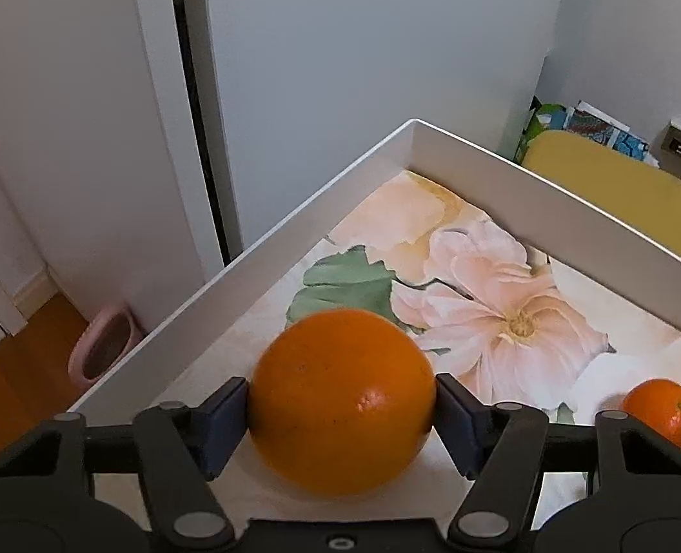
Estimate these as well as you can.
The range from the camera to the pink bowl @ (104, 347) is 20 inches.
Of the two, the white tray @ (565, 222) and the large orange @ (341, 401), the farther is the white tray.
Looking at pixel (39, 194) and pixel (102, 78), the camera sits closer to pixel (102, 78).
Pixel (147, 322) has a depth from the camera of 21 inches.
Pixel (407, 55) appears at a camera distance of 15 inches.
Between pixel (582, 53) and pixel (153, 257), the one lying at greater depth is pixel (582, 53).
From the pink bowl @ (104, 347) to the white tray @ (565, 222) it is 19 inches.
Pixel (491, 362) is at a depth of 8 inches.
